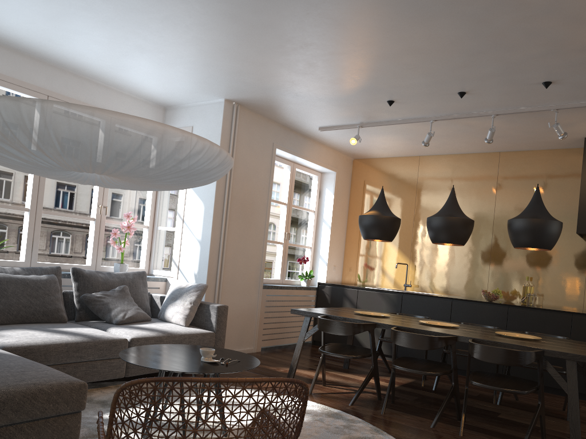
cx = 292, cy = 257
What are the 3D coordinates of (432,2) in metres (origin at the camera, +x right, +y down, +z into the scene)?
(0.86, -1.57, 3.11)

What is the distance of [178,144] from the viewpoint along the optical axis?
226 centimetres

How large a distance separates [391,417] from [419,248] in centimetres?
354

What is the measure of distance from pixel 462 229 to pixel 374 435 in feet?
6.46

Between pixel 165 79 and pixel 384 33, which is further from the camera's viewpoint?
pixel 165 79

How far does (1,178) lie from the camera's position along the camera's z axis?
47.7 metres

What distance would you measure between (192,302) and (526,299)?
394 centimetres

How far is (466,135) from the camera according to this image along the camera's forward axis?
589 centimetres

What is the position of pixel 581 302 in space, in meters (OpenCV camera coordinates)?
(3.32, 0.52, 5.83)

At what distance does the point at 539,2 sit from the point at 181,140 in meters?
2.33

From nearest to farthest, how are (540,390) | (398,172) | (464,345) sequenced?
1. (540,390)
2. (464,345)
3. (398,172)

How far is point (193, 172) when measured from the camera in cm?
252

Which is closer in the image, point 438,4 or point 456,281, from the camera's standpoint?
point 438,4

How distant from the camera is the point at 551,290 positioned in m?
6.01

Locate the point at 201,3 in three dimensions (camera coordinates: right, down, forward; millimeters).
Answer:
(-617, -1711, 3401)

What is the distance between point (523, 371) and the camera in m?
5.49

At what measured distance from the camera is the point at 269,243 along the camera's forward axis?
5183 cm

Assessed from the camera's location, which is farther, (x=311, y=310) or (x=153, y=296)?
(x=153, y=296)

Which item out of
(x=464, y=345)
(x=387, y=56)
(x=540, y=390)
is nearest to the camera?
(x=540, y=390)

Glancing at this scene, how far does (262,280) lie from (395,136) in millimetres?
2409

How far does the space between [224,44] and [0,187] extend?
169 feet

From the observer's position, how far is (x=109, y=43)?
4231mm

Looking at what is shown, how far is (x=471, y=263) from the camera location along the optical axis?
658 cm
